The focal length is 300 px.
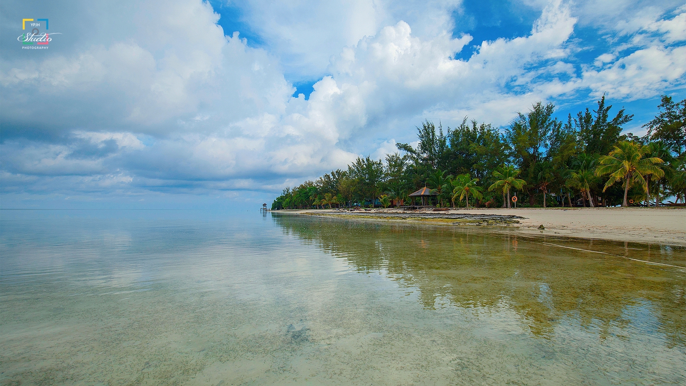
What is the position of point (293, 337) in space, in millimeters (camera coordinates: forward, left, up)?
(3705, 607, -1790)

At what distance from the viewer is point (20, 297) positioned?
5.74 meters

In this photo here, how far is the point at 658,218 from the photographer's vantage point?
18.5 meters

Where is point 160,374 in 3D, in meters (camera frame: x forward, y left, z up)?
(2.91, 1.77, -1.76)

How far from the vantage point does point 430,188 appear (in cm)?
5262

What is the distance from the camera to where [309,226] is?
29.5m

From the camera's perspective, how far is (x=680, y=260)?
8125mm

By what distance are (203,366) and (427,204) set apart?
53.3 metres

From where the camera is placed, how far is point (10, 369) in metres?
3.07

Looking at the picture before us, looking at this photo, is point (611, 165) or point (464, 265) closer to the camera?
point (464, 265)

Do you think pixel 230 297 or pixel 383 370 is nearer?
pixel 383 370

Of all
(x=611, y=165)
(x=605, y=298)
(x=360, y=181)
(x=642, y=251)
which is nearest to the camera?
(x=605, y=298)

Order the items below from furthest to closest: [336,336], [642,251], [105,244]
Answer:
[105,244] → [642,251] → [336,336]

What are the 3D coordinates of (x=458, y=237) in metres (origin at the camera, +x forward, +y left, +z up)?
(16.11, -6.21, -2.39)

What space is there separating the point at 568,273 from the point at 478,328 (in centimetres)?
455

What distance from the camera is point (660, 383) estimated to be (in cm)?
264

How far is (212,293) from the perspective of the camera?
578cm

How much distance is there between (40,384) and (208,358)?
145cm

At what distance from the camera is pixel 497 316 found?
4258mm

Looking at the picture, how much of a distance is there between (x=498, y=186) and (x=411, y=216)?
43.6 feet

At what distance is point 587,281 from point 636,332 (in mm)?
2875

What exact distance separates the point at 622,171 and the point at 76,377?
40.5 meters

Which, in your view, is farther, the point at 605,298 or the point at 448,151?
the point at 448,151
